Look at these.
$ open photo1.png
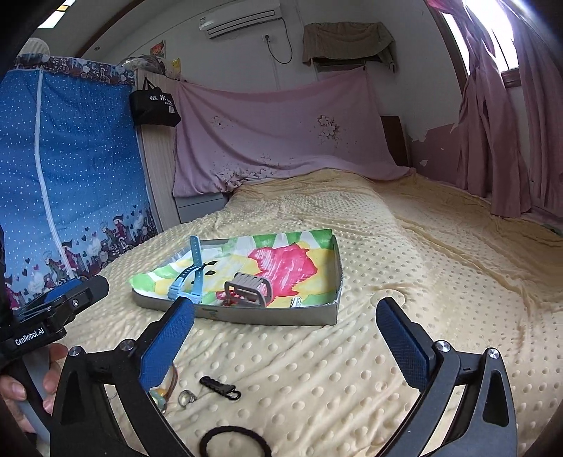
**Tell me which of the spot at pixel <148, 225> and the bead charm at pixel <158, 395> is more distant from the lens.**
The spot at pixel <148, 225>

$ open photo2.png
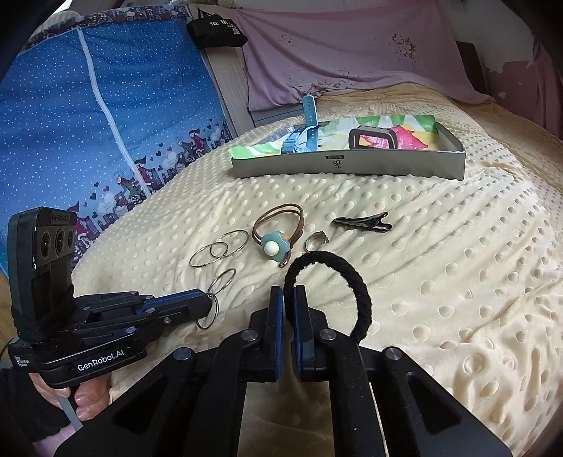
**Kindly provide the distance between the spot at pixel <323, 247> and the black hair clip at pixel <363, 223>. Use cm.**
~3.8 cm

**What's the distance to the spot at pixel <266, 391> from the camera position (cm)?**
~8.7 cm

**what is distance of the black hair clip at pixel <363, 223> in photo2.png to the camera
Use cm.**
~16.4 cm

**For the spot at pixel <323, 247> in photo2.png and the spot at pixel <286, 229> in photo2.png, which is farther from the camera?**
The spot at pixel <286, 229> in photo2.png

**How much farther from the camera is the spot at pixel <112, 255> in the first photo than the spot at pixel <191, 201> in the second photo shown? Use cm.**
53.6 cm

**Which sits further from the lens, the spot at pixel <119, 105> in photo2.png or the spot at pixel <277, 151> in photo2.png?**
The spot at pixel <119, 105> in photo2.png

